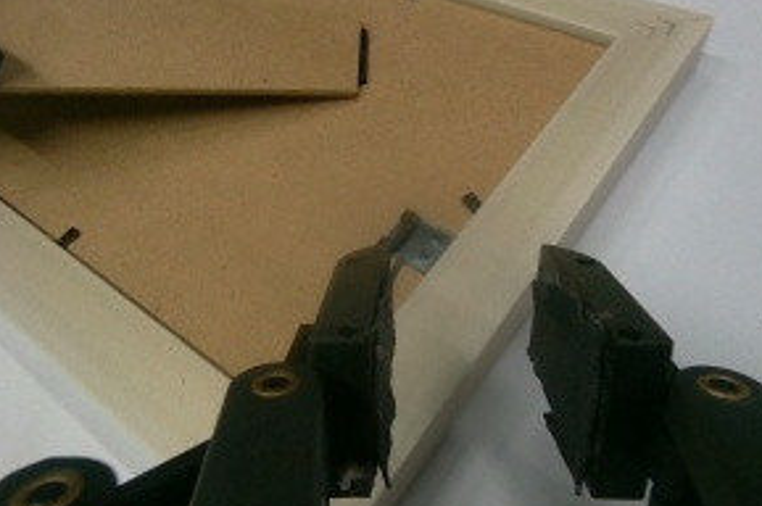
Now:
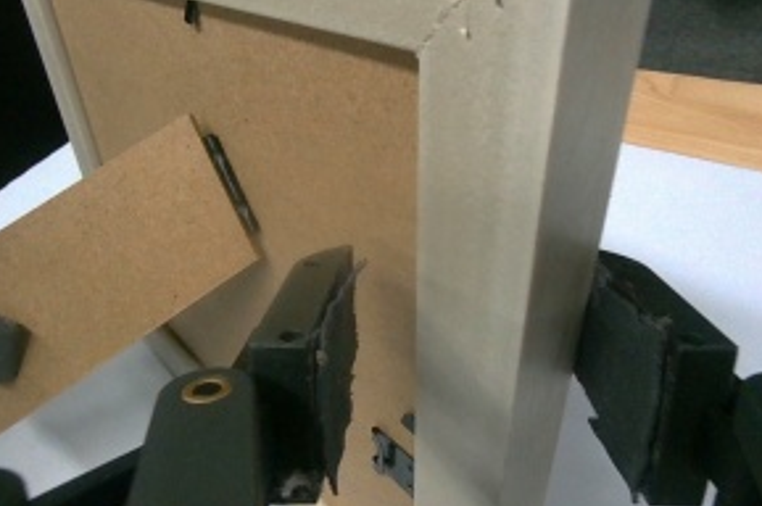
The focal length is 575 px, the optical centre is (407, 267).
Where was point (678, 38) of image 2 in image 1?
out of view
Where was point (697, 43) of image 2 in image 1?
out of view
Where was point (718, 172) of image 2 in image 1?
out of view
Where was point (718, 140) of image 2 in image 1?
out of view
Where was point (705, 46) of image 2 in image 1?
out of view
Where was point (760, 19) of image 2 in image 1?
out of view
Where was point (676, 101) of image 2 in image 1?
out of view
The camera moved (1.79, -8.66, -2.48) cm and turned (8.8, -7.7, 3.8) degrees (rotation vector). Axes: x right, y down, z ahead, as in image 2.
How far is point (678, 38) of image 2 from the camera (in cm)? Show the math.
Match in image 1: out of view, so can't triangulate
Depth ≈ 143.8 cm
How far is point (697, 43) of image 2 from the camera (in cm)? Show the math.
Match in image 1: out of view, so can't triangulate
Depth ≈ 139.8 cm
